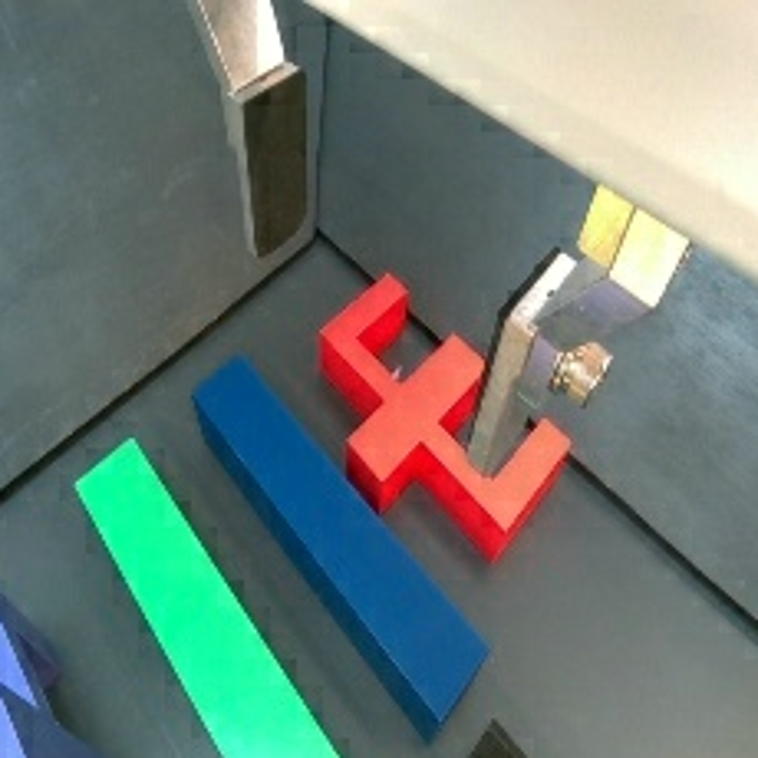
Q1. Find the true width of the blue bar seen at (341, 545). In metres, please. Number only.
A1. 0.048

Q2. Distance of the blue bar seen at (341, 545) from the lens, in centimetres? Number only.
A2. 27.0

